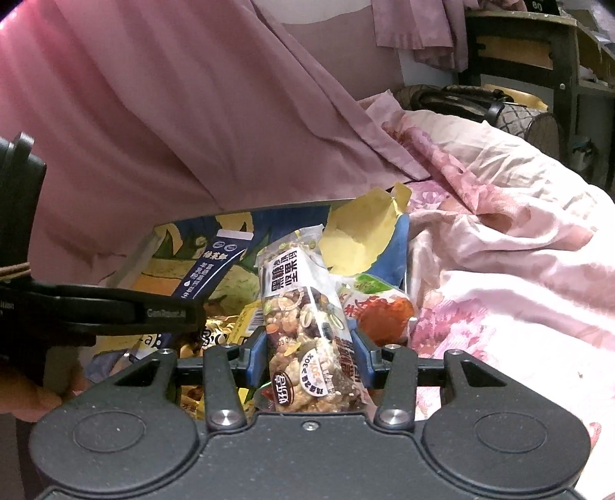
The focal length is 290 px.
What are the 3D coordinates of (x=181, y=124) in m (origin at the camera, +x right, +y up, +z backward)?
(-0.211, 0.231, -0.396)

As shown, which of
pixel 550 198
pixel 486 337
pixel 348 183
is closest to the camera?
pixel 486 337

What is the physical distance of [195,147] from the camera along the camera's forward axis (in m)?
0.431

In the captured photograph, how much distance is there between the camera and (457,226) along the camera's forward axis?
0.247m

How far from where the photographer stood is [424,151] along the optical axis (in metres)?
0.348

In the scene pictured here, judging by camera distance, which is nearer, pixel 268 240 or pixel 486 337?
pixel 486 337

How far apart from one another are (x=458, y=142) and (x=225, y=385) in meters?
0.394

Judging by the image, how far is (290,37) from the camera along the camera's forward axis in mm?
342

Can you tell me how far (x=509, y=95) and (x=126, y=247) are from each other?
741 millimetres

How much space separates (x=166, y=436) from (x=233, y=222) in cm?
33.2

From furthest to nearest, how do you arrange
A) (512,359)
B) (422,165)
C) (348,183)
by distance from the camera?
1. (348,183)
2. (422,165)
3. (512,359)

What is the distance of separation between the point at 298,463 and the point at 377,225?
0.266m

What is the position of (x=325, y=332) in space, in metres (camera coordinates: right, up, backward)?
(0.007, -0.028, -0.122)

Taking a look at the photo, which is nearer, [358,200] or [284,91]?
[358,200]

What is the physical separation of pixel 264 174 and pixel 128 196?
0.809ft

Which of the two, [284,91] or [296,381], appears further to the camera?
[284,91]

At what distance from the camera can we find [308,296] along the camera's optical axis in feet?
0.443

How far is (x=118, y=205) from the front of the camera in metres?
0.408

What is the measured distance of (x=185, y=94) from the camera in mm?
381

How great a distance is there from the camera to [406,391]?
0.219ft

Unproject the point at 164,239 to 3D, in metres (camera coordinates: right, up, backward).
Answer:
(-0.221, 0.041, -0.397)

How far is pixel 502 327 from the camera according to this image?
20.1cm

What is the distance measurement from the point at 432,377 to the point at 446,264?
0.197 meters
